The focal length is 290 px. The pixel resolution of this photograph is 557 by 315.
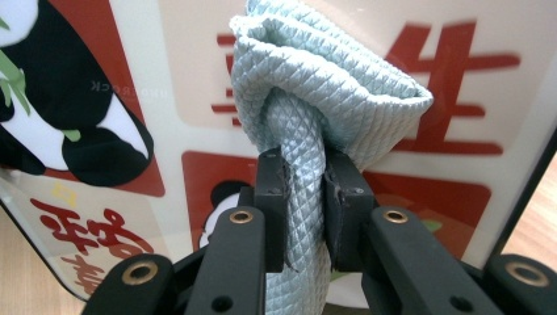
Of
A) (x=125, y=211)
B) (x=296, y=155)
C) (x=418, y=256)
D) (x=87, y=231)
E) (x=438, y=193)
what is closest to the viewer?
(x=418, y=256)

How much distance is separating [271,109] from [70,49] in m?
0.095

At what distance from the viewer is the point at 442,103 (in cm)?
9.5

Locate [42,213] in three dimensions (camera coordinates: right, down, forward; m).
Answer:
(-0.159, 0.038, 0.192)

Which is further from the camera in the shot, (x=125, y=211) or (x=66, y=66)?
(x=125, y=211)

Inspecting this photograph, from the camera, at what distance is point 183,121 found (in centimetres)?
12.0

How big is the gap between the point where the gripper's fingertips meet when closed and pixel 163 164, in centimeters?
6.8

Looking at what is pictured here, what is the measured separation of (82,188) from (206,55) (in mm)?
123

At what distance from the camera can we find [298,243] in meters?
0.082

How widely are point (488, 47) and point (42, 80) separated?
17.6 cm

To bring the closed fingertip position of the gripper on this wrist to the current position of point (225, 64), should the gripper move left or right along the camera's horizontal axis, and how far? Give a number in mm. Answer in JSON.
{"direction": "left", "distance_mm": 27}

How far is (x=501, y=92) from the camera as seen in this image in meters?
0.089

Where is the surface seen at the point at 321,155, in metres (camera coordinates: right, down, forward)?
(0.013, 0.000, 0.085)

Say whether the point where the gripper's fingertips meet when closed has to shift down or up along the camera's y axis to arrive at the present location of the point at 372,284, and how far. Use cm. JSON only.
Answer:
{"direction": "down", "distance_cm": 2.4}

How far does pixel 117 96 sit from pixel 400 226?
0.120m

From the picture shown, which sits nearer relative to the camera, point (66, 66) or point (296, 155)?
point (296, 155)

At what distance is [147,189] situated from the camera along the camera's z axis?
0.151 meters

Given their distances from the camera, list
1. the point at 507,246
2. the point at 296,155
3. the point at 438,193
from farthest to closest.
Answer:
the point at 507,246
the point at 438,193
the point at 296,155

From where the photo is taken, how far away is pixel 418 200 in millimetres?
117

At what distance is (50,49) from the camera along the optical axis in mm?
119

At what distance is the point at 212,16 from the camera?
0.091 m

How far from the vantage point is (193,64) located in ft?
0.342

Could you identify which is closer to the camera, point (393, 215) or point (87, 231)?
point (393, 215)

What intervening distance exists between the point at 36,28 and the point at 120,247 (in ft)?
0.449

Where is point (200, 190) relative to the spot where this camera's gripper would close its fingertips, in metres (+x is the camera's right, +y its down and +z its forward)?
(-0.047, 0.010, 0.028)

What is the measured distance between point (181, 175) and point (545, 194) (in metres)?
0.333

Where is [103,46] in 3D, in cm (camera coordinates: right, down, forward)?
(-6.9, -4.4, 11.2)
